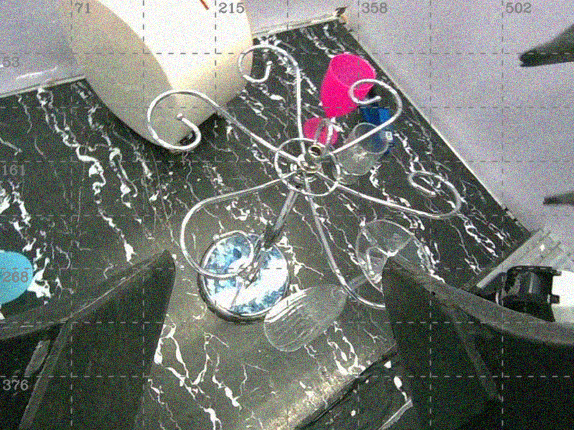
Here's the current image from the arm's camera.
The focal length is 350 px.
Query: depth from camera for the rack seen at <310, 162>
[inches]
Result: 10.7 in
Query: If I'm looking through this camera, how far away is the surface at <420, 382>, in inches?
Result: 4.3 in
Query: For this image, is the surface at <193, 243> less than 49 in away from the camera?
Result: Yes
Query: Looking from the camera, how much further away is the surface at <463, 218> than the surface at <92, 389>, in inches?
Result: 25.3 in
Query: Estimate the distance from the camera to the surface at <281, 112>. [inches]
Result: 28.9 in
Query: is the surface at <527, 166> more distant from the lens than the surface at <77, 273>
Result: Yes
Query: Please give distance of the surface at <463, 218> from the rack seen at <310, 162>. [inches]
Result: 23.0 in
